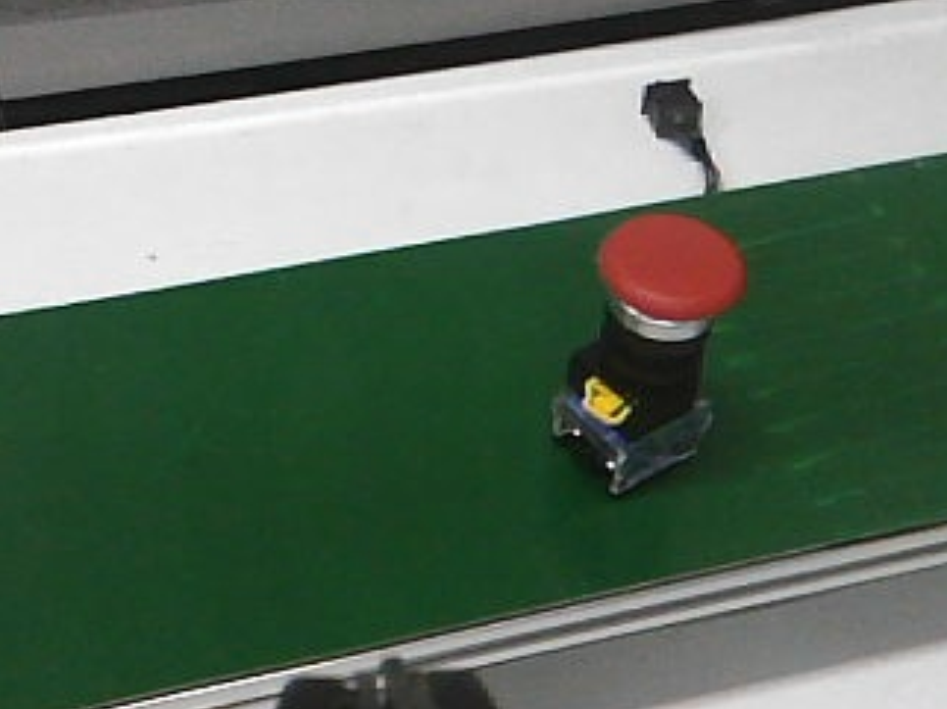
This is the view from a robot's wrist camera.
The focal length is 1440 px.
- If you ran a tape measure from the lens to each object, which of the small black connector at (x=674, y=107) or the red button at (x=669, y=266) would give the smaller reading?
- the red button
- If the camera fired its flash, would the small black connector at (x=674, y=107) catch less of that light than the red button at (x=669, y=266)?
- yes
